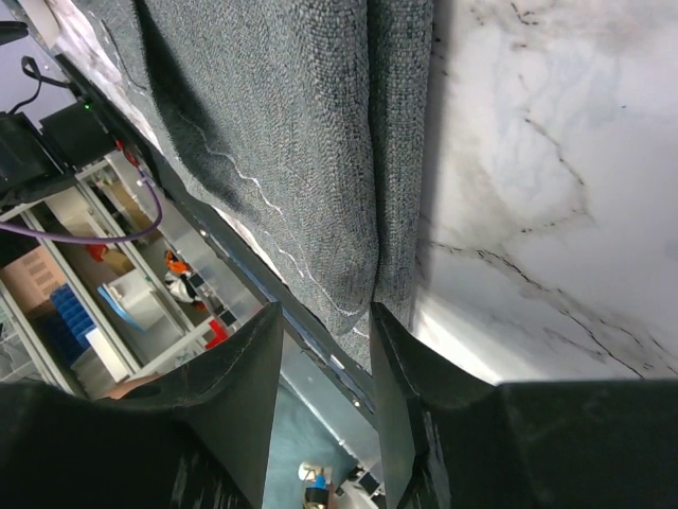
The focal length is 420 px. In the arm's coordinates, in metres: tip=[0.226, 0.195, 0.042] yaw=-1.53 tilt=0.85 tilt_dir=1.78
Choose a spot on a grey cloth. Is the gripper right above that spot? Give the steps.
Grey cloth: pixel (281, 105)
Spot straight below the gripper: (340, 298)
Error right in the picture ≈ -0.042 m
Error up in the picture ≈ 0.053 m
Picture right, in the arm's axes = (cos(yaw), sin(yaw)) = (cos(-1.53), sin(-1.53)) = (0.041, -0.999)
Picture up, in the arm's axes = (-sin(yaw), cos(yaw)) = (0.999, 0.041)
Move = error right × picture right + error up × picture up = -0.042 × (0.041, -0.999) + 0.053 × (0.999, 0.041) = (0.051, 0.044) m
Goal = tip + move = (0.226, 0.195) + (0.051, 0.044) = (0.277, 0.239) m
Length of the move = √(0.051² + 0.044²) = 0.067 m
Lined up (within 0.02 m)? 0.067 ≥ 0.02, so no
